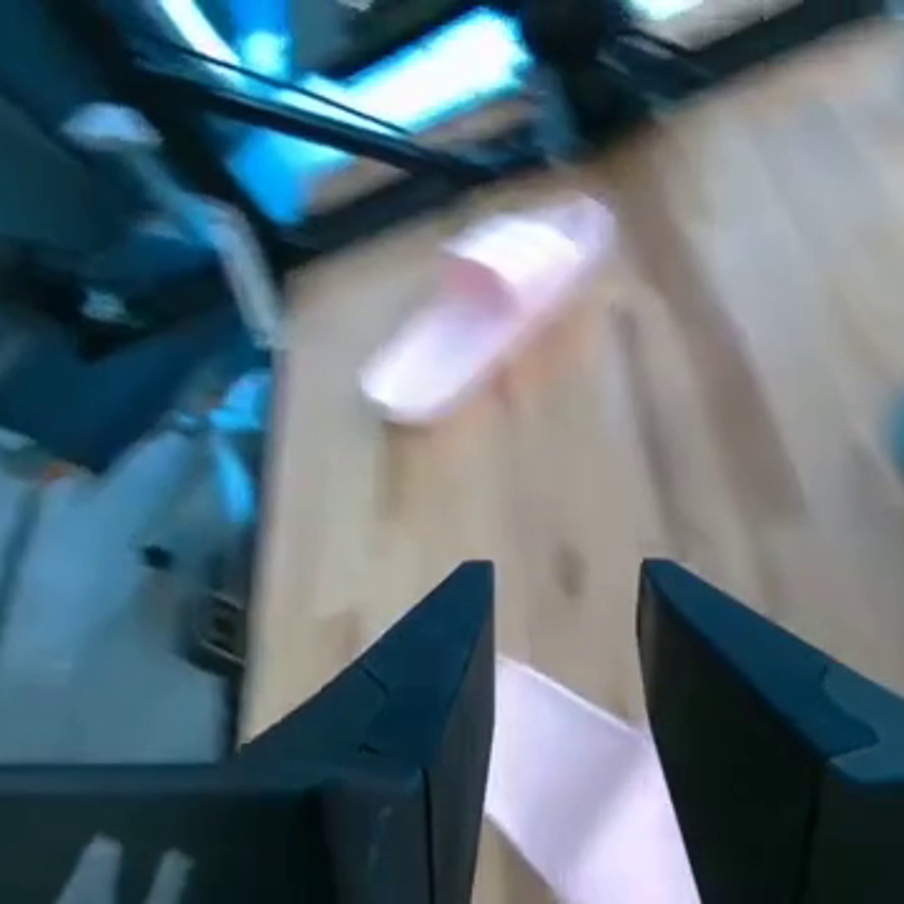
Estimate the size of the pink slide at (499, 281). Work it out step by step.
True size ≈ 24.7 cm
Endpoints: (372, 401), (588, 199)
Size in the image = √((588 - 372)² + (401 - 199)²) = 296 px
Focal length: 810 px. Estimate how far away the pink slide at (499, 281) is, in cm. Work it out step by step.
Depth = focal length × true size / size in the image = 810 × 24.7 / 296 = 67.6 cm
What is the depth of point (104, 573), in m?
2.064
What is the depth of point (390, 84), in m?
0.999
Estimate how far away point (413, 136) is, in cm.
78.9
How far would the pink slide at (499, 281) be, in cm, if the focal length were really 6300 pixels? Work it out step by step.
Depth = focal length × true size / size in the image = 6300 × 24.7 / 296 = 525.7 cm
